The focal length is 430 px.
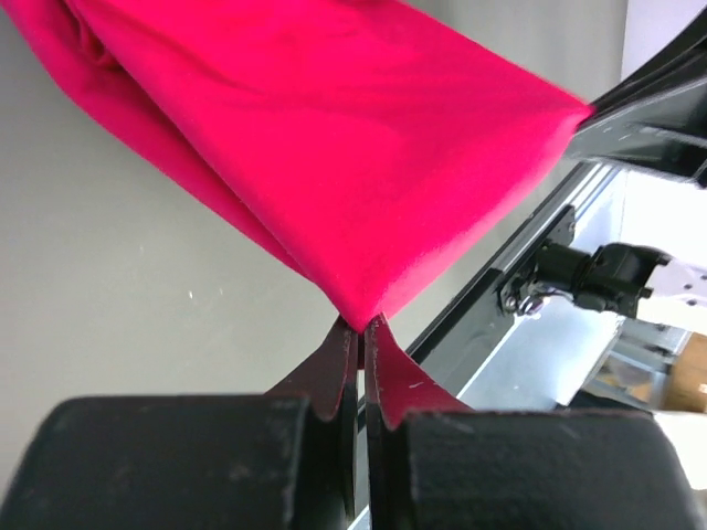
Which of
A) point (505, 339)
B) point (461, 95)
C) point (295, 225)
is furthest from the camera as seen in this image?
point (505, 339)

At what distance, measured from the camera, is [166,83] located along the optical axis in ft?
0.548

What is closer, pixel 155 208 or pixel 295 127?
pixel 295 127

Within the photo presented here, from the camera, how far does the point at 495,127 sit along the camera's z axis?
0.198m

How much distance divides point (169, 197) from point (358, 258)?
159 millimetres

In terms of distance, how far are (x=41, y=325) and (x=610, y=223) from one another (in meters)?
0.866

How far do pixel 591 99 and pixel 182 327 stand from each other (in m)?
0.597

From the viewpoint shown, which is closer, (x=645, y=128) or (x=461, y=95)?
(x=461, y=95)

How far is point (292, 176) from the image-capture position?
15.7 cm

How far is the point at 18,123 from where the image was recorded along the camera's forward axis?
0.193 metres

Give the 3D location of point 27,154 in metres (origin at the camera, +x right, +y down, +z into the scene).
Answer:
(-0.155, -0.052, 0.199)

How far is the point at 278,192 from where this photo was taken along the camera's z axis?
152 millimetres

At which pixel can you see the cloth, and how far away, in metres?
[333, 145], 0.170 metres

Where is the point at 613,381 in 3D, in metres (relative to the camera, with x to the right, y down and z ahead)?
(1.371, 0.624, 2.302)

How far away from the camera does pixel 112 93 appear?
0.622ft

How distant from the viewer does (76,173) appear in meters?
0.215

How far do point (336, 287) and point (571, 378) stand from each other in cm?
100.5

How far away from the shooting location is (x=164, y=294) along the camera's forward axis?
0.267m
